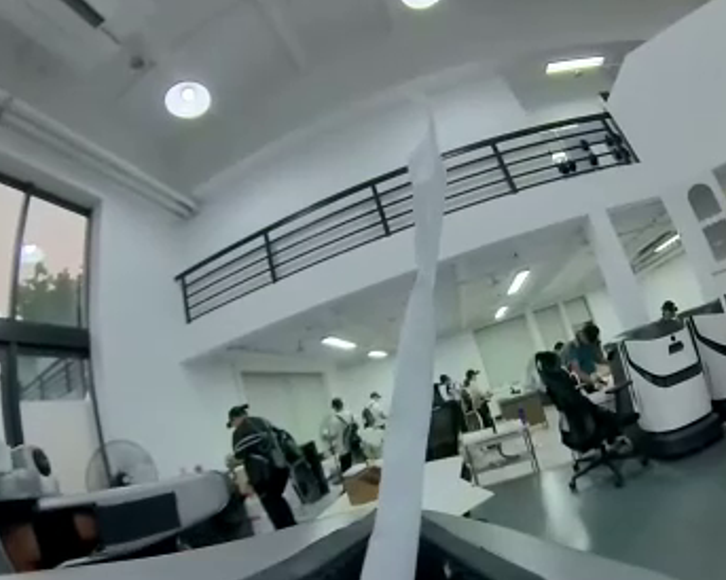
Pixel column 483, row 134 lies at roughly 380 cm from the camera.
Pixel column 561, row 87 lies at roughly 479 cm from the camera.
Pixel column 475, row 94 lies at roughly 403 cm from the camera.
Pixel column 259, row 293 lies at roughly 388 cm from the camera.
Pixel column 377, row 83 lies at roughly 414 cm from the camera.
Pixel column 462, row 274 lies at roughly 438 cm from the camera.
